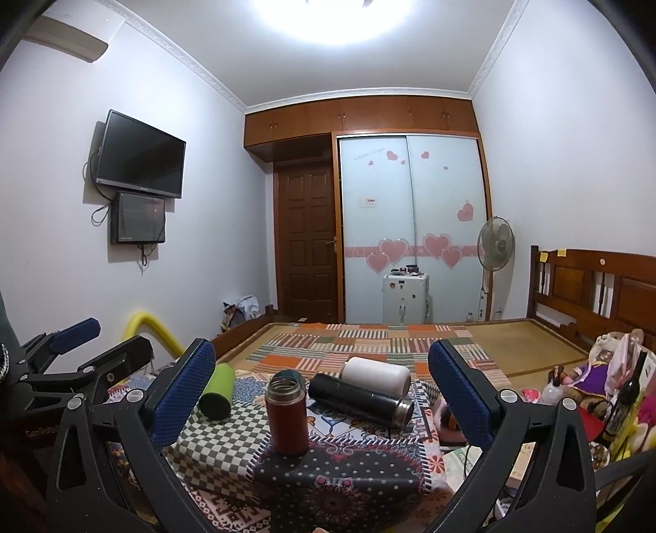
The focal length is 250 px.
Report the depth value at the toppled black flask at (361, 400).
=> 40.6 centimeters.
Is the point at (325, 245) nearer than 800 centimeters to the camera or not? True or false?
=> True.
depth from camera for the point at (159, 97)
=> 119.8 centimeters.
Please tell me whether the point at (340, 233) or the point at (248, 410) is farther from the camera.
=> The point at (340, 233).
